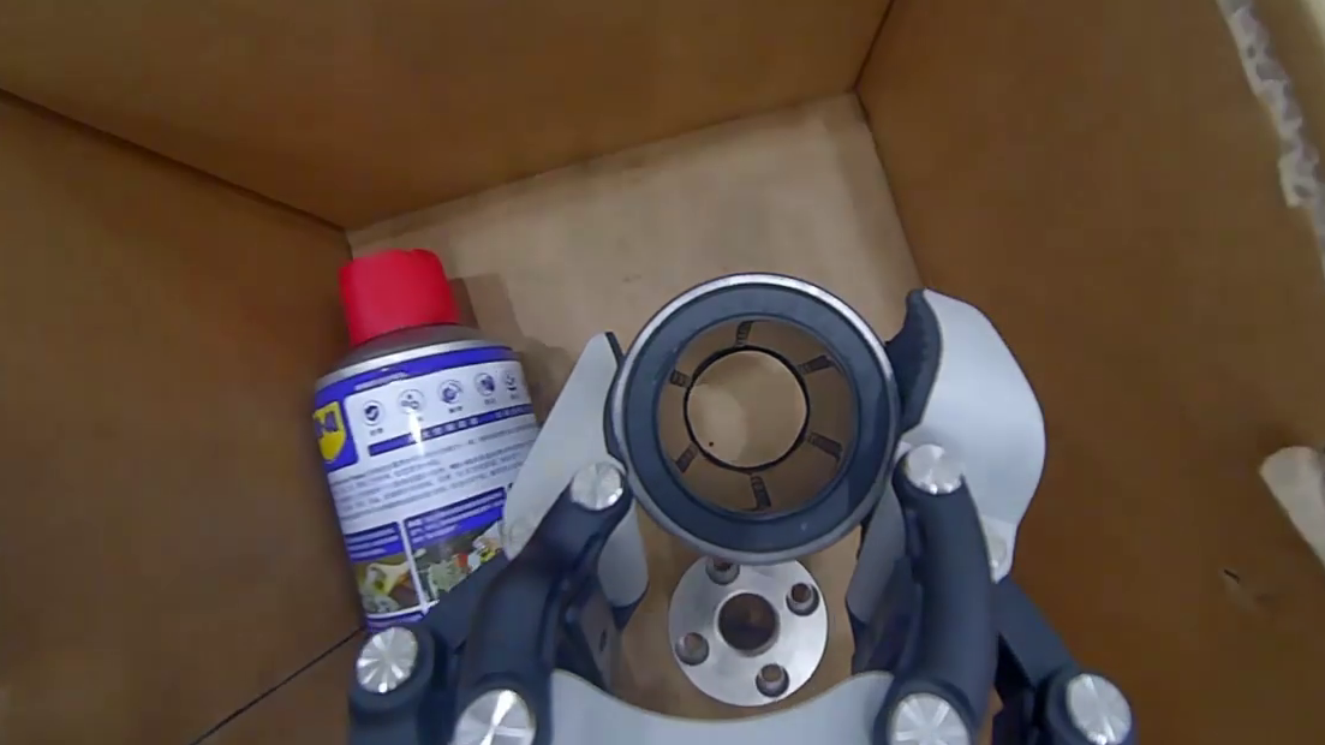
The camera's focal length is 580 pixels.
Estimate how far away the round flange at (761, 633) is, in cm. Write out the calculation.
True size ≈ 5.4 cm
Edges: (669, 631), (825, 635)
Size in the image = √((825 − 669)² + (635 − 631)²) = 156 px
Distance from the camera = focal length × true size ÷ size in the image = 580 × 5.4 ÷ 156 = 20.1 cm
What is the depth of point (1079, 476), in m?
0.16
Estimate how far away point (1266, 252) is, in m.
0.09
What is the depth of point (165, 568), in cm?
12.1
